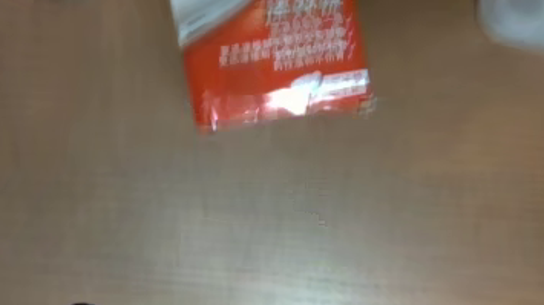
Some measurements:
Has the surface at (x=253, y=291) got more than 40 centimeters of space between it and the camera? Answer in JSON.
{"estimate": false}

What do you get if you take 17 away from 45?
28

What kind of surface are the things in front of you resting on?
They are on a smooth, brownish surface that looks like a tabletop.

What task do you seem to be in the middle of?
It's not clear, but I may be about to handle something on the table.

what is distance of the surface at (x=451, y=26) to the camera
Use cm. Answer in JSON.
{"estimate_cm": 21.9}

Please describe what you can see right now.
I see a shiny red package with white printed characters near the top of a mostly bare brown surface, with a pale object partly visible in the upper right corner.

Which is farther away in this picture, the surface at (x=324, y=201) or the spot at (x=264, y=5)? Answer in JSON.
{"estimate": "surface at (x=324, y=201)"}

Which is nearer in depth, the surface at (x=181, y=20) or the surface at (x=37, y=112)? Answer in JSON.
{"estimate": "surface at (x=181, y=20)"}

